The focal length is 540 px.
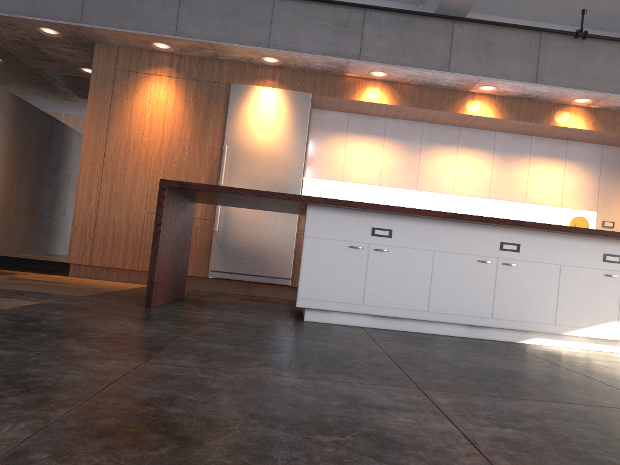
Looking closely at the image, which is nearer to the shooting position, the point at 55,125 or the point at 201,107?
the point at 201,107

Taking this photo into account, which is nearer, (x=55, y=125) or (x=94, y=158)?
(x=94, y=158)

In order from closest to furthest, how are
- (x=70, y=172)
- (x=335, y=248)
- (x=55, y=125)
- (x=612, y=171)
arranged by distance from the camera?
(x=335, y=248)
(x=612, y=171)
(x=55, y=125)
(x=70, y=172)

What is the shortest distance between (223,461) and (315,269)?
9.84 ft

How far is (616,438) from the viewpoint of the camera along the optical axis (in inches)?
68.2

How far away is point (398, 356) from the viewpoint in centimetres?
294

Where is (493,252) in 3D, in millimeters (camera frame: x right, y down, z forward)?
(1274, 68, 4262)

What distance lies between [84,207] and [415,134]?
4120 mm

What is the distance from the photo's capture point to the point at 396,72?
6.11m

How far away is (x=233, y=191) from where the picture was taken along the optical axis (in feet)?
13.2

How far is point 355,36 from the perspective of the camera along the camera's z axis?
590 cm

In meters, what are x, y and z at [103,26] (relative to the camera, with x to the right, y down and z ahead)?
(-2.45, -2.33, 5.73)

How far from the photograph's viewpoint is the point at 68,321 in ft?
9.57

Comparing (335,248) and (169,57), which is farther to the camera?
(169,57)

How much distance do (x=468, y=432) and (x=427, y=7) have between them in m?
6.10

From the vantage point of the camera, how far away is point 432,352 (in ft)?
10.6

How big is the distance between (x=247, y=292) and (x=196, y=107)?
7.36 ft

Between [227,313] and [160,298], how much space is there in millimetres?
564

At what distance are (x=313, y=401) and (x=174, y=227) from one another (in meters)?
2.94

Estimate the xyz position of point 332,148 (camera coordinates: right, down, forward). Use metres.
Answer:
(0.00, -1.23, 6.89)

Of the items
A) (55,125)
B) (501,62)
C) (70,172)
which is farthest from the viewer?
(70,172)

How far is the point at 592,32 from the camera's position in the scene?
7.17 meters

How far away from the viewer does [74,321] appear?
294 centimetres
